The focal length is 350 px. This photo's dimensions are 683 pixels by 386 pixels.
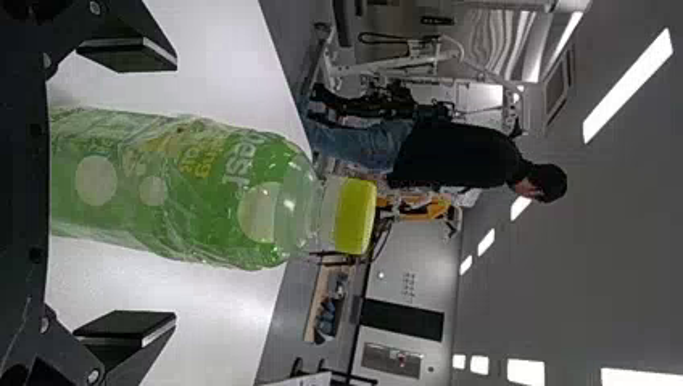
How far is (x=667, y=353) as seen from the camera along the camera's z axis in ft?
7.462

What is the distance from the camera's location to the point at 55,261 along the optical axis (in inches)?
6.94
